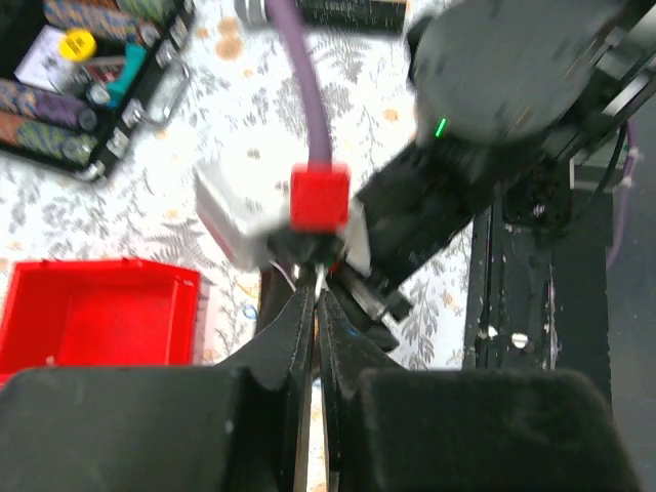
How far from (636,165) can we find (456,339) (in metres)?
0.293

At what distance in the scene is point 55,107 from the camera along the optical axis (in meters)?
0.504

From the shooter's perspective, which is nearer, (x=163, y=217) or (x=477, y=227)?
(x=477, y=227)

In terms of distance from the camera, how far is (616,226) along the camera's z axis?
43.6 cm

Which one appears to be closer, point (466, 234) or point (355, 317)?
point (355, 317)

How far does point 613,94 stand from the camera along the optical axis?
0.634ft

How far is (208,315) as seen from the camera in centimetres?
45.2

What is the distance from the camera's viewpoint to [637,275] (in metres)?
0.419

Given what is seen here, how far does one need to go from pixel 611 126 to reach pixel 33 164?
60.3 cm

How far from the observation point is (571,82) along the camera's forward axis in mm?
126

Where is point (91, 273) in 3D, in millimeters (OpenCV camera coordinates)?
(-236, 24, 412)

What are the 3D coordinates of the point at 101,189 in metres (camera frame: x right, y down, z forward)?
(-0.281, -0.078, 0.514)

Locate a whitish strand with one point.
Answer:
[320,281]

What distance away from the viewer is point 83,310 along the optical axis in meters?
0.465

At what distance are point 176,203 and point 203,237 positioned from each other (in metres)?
0.060

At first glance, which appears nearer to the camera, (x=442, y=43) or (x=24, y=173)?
(x=442, y=43)

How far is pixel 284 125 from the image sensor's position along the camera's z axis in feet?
1.688

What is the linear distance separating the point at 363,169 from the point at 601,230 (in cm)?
27.1
